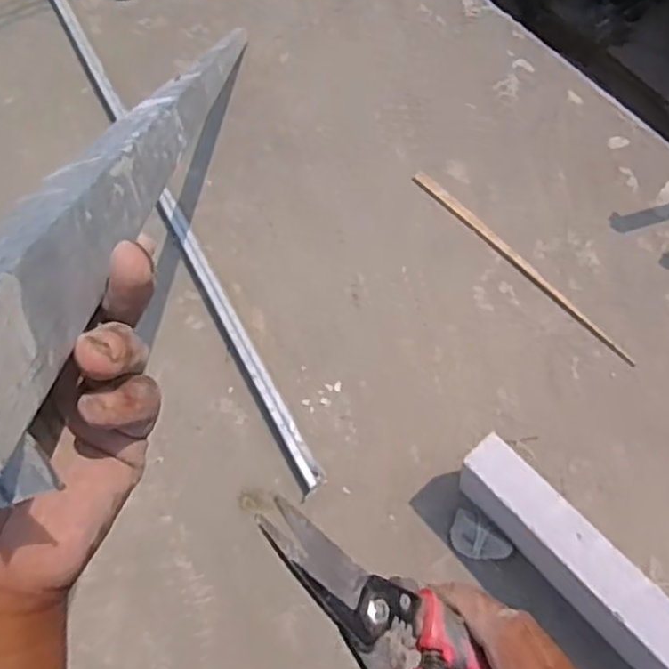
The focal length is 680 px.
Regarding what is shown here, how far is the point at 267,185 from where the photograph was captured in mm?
1690

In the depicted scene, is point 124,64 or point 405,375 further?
point 124,64

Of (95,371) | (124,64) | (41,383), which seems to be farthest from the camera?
(124,64)

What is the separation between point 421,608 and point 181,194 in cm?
154.0

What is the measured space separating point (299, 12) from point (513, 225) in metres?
1.014

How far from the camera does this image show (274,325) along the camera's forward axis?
152.2 centimetres

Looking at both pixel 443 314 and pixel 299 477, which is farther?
pixel 443 314

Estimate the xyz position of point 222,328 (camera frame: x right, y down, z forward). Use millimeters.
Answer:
(-247, -17, 1521)

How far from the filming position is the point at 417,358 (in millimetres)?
1464

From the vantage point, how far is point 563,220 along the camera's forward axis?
5.161 feet

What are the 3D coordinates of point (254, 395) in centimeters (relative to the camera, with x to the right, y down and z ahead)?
(-16.3, 12.1, 142.8)

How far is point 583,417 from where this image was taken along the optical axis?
53.20 inches

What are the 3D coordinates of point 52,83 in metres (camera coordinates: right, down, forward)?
(-0.829, -0.742, 1.963)

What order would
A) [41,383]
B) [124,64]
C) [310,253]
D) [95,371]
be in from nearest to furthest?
[41,383] → [95,371] → [310,253] → [124,64]

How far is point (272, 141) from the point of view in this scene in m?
1.749

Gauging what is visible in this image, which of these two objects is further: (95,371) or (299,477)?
(299,477)

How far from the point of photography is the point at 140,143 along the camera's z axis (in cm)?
35.3

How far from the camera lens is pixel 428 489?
1330 mm

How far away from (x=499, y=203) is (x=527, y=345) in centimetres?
38.3

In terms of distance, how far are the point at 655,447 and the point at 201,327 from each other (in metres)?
0.975

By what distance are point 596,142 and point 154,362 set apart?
3.955 ft

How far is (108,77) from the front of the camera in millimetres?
1911

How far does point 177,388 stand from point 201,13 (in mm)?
1299
